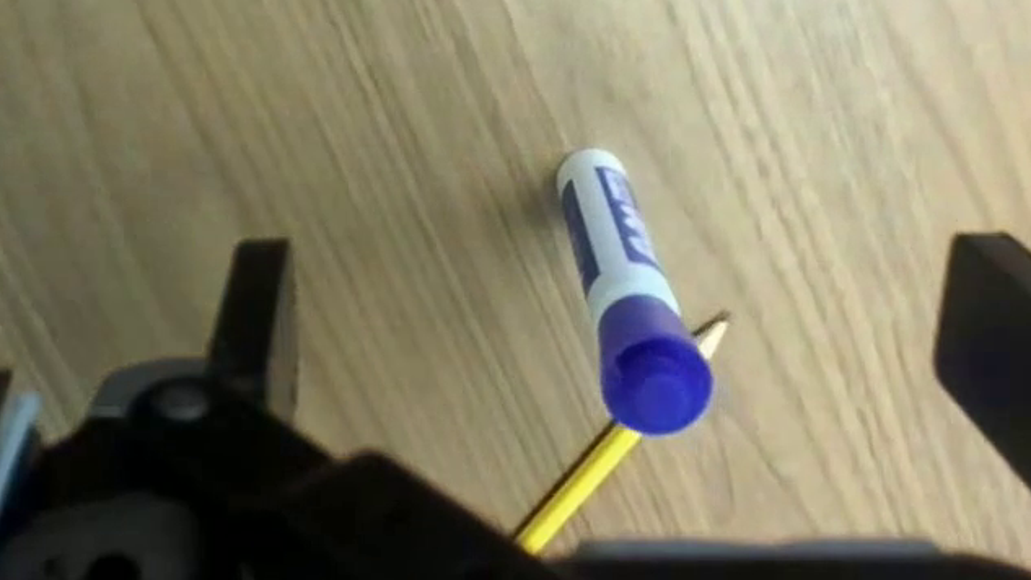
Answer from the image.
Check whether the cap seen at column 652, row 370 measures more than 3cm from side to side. no
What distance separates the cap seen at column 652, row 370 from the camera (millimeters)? Depth: 209mm.
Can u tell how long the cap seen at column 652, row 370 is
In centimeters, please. around 2.6cm
